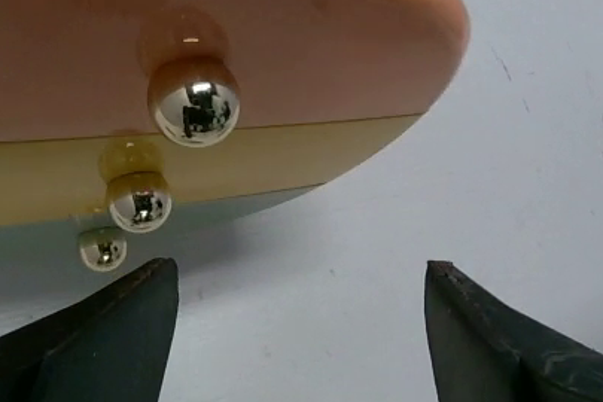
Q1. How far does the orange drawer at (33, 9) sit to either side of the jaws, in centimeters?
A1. Roughly 4.8 centimeters left for the orange drawer at (33, 9).

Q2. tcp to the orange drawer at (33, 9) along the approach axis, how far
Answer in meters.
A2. I'd say 0.015 meters.

